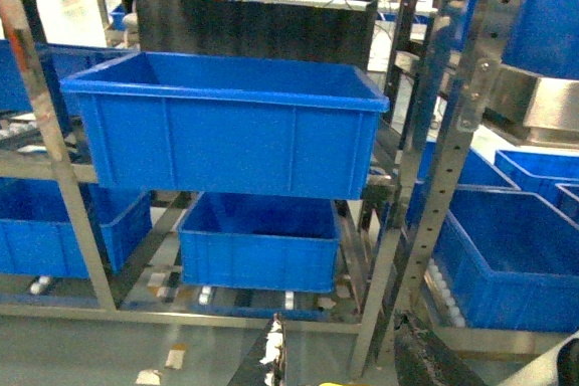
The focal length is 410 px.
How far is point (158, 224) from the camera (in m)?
1.286
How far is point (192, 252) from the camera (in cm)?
101.9
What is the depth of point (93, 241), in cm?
85.6
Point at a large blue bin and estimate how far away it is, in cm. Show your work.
Position in the image: (215, 124)
Edges: (83, 117), (374, 132)
Apparent size = √((374 − 83)² + (132 − 117)²) = 291 px
Physical size ≈ 42.2 cm
Distance from the camera = focal length × physical size / apparent size = 410 × 42.2 / 291 = 59.5 cm
